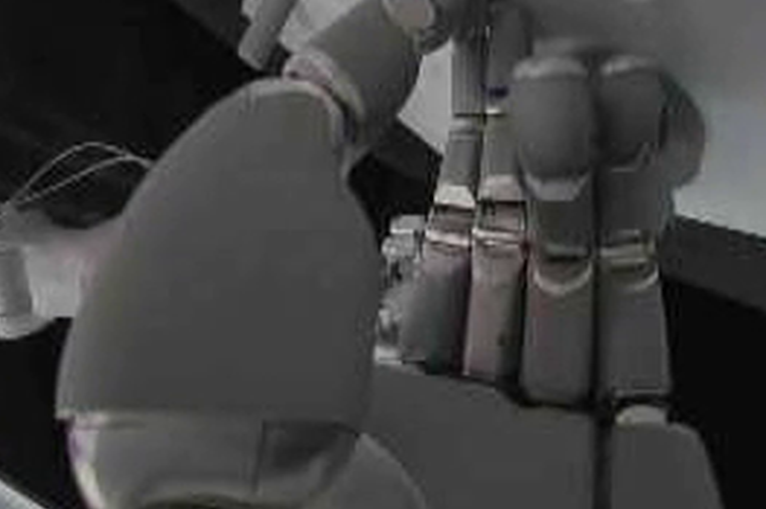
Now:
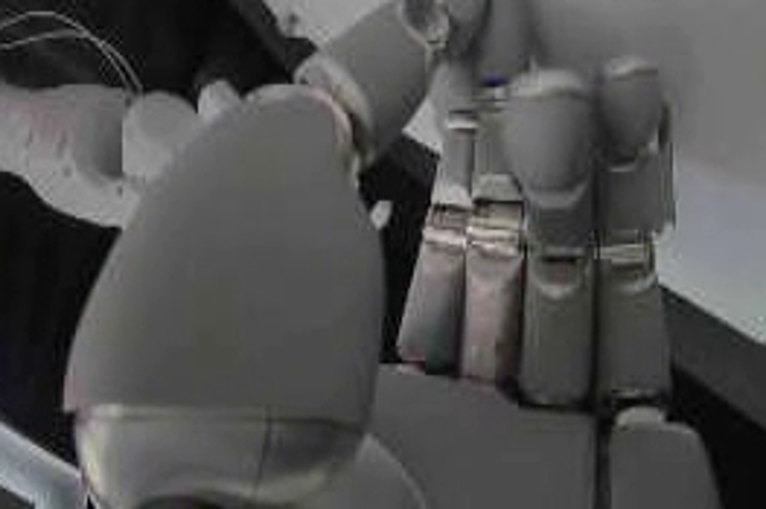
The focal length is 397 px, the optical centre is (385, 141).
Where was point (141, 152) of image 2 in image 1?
hidden
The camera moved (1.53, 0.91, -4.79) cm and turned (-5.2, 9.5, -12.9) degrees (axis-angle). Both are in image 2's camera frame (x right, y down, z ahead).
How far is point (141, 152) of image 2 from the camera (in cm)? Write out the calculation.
In image 1: hidden, so can't triangulate
Depth ≈ 34.4 cm
